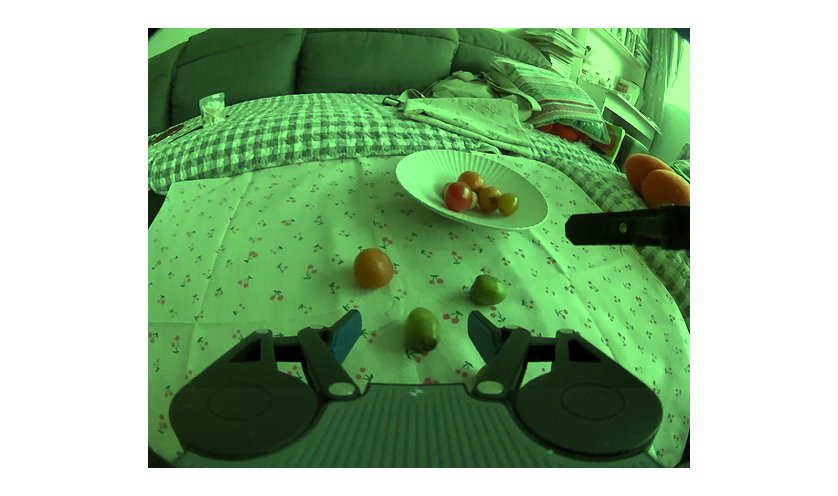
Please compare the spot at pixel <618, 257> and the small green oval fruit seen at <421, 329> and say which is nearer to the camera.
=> The small green oval fruit seen at <421, 329>.
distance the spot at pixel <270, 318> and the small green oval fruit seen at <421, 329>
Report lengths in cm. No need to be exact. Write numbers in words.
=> Thirteen centimetres.
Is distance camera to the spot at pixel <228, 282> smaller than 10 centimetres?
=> No.
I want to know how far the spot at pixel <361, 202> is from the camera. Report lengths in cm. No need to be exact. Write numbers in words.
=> Thirty-two centimetres.
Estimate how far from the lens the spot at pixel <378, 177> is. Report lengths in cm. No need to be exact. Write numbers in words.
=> Thirty-seven centimetres.
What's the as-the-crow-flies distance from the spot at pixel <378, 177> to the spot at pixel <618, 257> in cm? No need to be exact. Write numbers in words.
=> Forty centimetres.
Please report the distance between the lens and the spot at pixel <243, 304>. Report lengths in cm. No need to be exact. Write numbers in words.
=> Nineteen centimetres.
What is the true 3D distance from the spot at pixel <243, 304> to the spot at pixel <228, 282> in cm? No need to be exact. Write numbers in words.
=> Four centimetres.
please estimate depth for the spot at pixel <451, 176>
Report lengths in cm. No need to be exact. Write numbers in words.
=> Thirty-eight centimetres.
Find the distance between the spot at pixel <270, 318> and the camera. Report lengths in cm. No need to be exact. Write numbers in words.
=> Nineteen centimetres.
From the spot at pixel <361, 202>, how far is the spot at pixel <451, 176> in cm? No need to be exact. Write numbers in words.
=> Fifteen centimetres.
